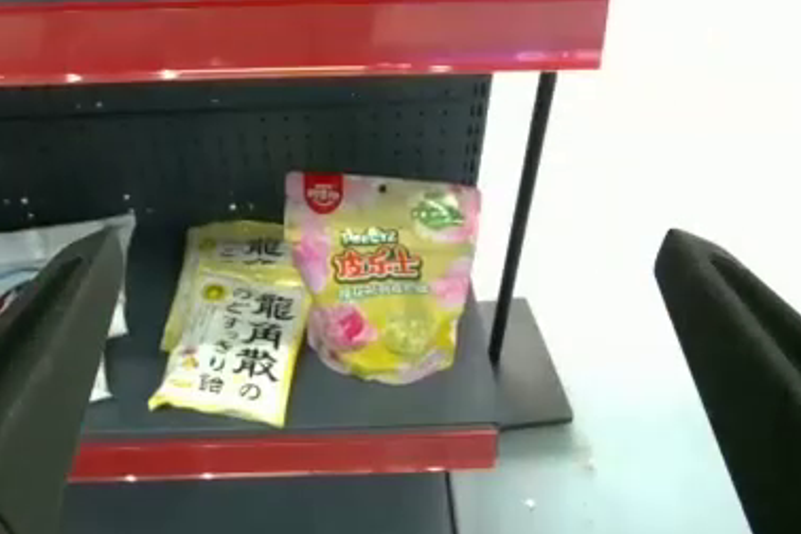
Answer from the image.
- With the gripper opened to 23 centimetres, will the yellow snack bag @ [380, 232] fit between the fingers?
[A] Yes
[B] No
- A
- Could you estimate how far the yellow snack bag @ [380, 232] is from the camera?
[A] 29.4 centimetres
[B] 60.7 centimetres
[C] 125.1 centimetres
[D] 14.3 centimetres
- B
